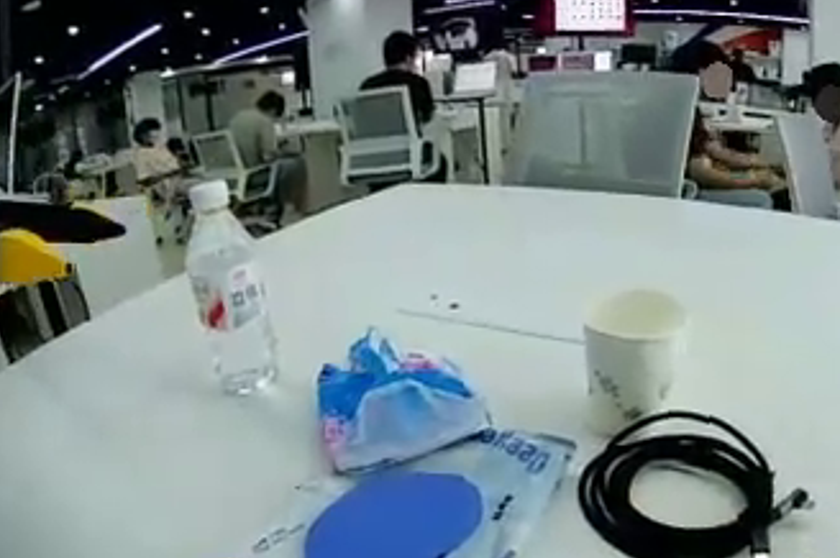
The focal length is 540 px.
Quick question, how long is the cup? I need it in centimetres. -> 8.8cm
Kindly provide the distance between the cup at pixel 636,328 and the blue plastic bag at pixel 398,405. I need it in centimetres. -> 16.3cm
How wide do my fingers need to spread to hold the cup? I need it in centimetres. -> 6.1cm
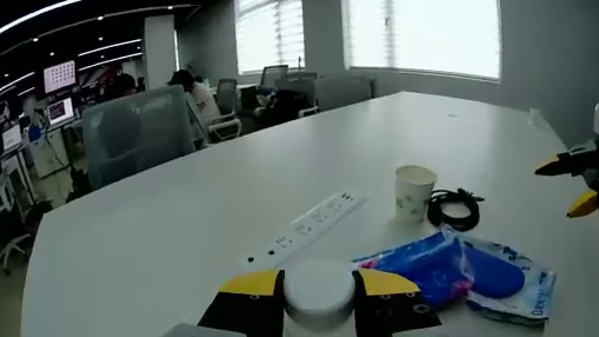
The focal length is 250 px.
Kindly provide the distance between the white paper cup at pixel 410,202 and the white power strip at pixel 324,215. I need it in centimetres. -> 14.8cm
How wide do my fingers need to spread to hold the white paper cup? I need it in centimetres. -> 5.5cm
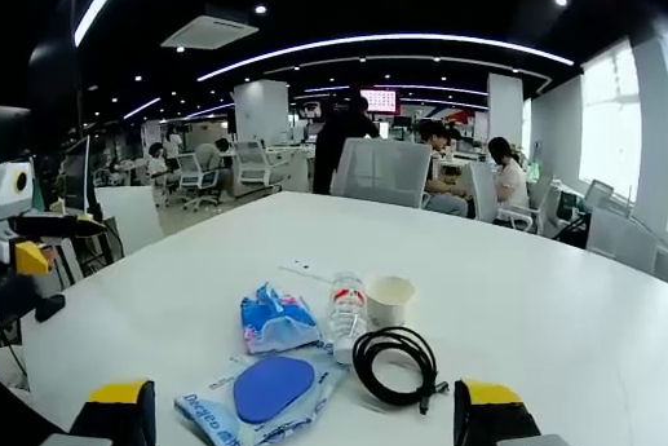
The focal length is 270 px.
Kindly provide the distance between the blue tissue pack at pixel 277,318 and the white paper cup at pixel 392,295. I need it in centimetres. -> 18.1cm
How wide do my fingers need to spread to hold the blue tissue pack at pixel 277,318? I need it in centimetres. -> 9.8cm
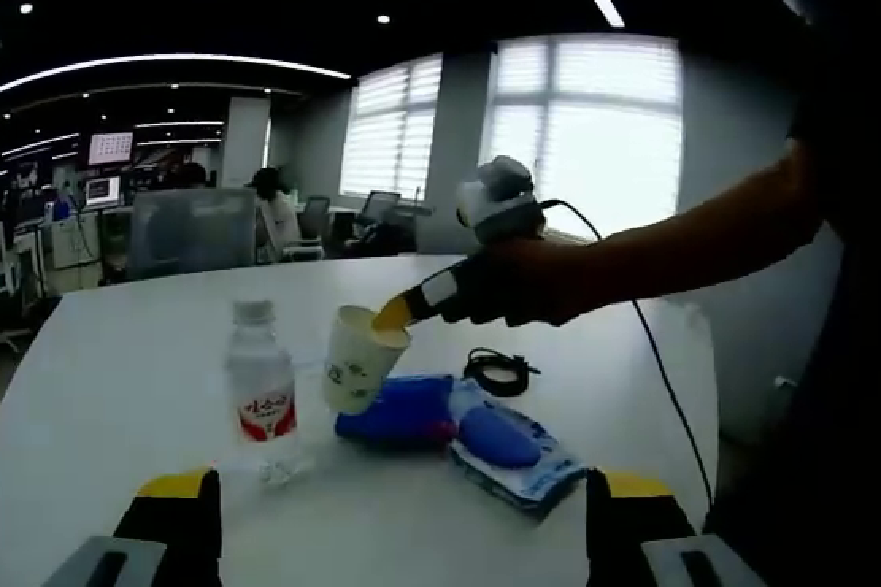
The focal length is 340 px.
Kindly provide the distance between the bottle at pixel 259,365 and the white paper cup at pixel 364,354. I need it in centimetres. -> 8.5cm
